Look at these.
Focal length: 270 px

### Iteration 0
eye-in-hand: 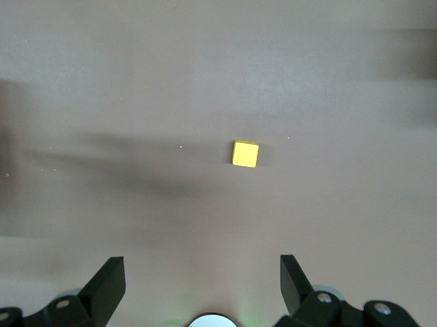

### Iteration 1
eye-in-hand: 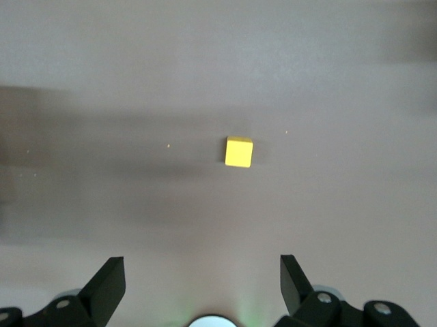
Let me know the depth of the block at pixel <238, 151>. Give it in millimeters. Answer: I'd estimate 514mm.

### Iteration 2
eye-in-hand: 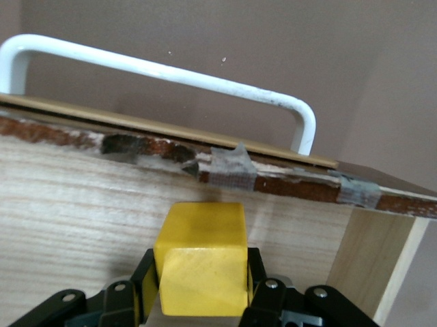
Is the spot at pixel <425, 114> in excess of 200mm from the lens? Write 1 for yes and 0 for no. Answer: 1

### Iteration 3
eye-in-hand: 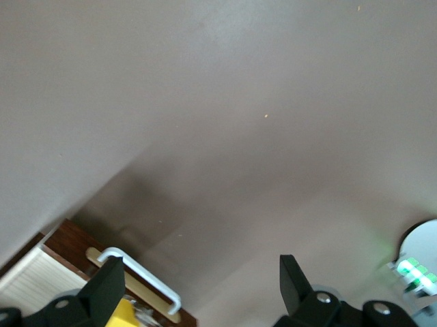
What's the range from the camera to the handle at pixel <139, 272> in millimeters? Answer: It's roughly 432mm from the lens.
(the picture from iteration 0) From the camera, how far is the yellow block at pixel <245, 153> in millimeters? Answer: Looks like 570mm.
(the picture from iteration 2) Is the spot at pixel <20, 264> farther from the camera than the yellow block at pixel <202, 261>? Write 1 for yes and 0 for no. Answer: 1
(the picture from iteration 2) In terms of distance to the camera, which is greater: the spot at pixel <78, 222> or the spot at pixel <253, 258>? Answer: The spot at pixel <78, 222>, it's more distant.
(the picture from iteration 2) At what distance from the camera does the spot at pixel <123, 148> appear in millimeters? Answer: It's about 112mm away.
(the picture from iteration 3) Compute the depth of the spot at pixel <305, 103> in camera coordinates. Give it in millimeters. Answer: It's about 517mm away.
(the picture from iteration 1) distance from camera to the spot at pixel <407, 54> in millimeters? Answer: It's about 495mm away.
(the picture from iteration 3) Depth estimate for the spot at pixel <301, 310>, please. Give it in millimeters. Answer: It's about 99mm away.
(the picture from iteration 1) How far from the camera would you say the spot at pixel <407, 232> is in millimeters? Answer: Roughly 606mm from the viewpoint.
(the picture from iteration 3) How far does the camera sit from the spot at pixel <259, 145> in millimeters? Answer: About 537mm.
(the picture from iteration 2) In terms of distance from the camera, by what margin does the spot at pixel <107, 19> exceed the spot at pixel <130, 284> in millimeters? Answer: 132mm behind.
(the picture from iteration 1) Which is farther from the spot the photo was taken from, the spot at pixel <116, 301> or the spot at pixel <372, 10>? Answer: The spot at pixel <372, 10> lies farther out.
